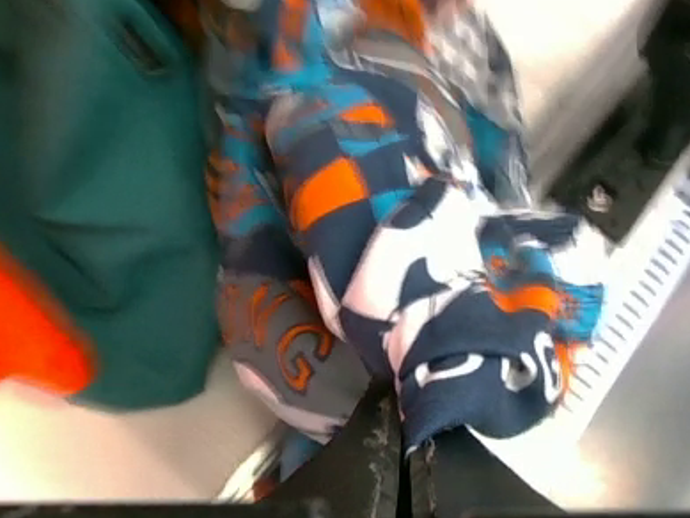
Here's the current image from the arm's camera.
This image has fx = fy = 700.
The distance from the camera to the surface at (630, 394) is 18 in.
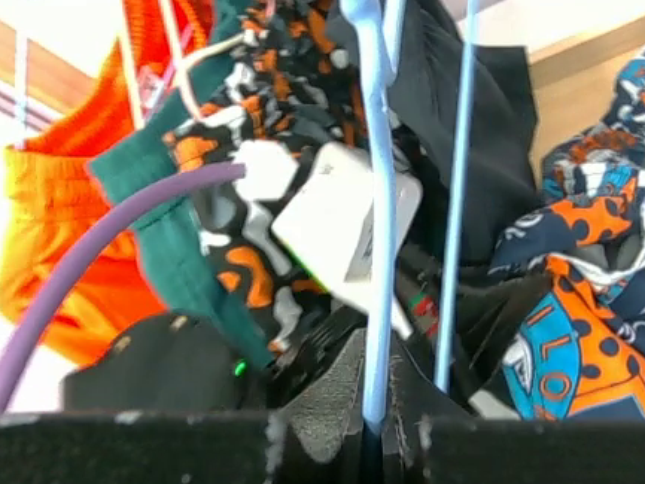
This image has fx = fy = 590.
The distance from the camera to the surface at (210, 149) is 13 in.
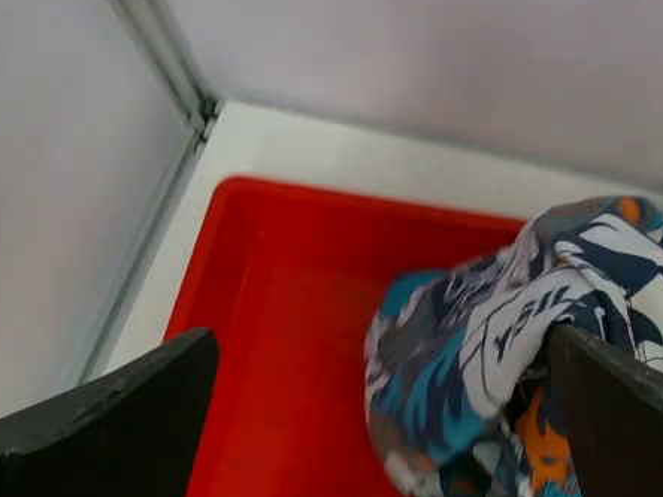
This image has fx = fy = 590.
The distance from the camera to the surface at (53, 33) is 17 in.
